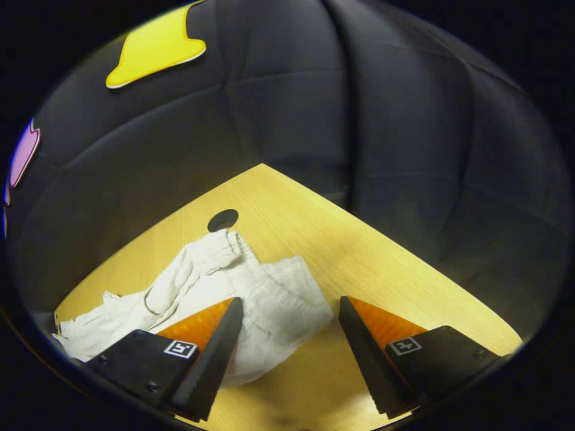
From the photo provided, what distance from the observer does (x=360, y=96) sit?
0.941 feet

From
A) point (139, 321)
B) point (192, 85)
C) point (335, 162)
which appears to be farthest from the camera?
point (335, 162)

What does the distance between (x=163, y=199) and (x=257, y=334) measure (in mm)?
323

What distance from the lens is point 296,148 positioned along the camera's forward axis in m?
0.386

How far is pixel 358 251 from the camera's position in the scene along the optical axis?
17.4cm

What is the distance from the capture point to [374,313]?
0.101m

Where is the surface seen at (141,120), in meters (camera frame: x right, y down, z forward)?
(-0.219, -0.165, 0.189)

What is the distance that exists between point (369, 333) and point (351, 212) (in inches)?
17.30

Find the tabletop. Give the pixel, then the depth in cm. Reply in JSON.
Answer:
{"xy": [379, 263], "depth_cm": 15.6}

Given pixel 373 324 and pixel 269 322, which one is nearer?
pixel 373 324

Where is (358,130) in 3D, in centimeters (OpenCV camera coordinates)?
(14.7, -20.0, 34.4)

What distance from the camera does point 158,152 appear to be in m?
0.248

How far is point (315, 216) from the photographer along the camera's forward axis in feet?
0.756

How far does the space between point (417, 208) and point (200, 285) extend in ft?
1.423

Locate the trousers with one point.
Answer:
(265, 299)

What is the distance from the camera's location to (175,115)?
0.730ft

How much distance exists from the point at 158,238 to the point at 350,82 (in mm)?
504

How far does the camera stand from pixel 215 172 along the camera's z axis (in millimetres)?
349

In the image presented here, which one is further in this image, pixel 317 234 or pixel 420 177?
pixel 420 177
